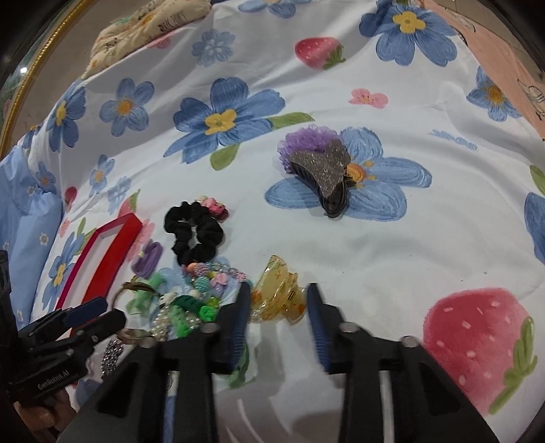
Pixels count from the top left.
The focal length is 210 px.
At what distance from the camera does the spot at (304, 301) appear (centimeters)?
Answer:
14.1 cm
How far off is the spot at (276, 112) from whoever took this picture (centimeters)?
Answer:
37.2 cm
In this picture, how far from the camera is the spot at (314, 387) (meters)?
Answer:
0.097 m
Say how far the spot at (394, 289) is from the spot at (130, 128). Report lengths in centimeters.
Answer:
64.3 cm
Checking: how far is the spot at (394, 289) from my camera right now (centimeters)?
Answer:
12.6 cm
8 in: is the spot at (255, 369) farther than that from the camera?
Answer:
no
